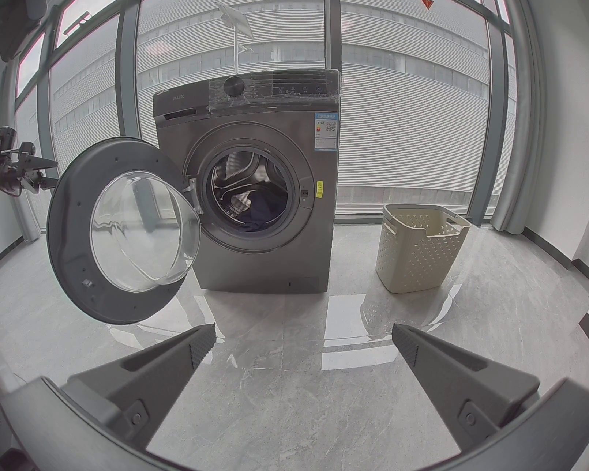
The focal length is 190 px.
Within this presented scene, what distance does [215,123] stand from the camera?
1.600 ft

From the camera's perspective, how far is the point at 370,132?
1131 mm

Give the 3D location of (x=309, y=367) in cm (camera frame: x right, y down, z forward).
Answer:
(4.7, 43.2, 54.5)

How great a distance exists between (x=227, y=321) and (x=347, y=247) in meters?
0.801

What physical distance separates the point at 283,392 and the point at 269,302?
1.236 ft

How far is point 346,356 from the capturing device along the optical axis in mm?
571

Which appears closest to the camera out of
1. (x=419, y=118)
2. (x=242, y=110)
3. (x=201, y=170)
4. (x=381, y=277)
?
(x=242, y=110)

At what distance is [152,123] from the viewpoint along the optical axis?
3.602ft

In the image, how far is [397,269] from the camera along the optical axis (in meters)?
0.739

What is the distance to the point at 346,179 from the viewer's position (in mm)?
1311

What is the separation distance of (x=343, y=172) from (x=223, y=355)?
1.270 metres

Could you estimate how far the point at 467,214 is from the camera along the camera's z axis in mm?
1449

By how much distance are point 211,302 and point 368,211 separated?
1285 millimetres

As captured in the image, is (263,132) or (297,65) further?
(297,65)

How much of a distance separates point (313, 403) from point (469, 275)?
106.7 centimetres

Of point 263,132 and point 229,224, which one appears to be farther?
point 229,224

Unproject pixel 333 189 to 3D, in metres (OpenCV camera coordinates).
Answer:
(0.122, -0.145, 0.585)

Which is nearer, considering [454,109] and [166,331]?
[166,331]

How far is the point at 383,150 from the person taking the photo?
119.8 centimetres

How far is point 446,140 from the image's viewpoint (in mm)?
1133

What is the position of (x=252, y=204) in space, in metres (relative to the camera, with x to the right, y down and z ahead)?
(-0.150, -0.109, 0.668)

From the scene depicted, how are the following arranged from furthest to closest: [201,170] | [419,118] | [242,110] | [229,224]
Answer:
[419,118]
[229,224]
[201,170]
[242,110]

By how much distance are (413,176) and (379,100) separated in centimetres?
64.2
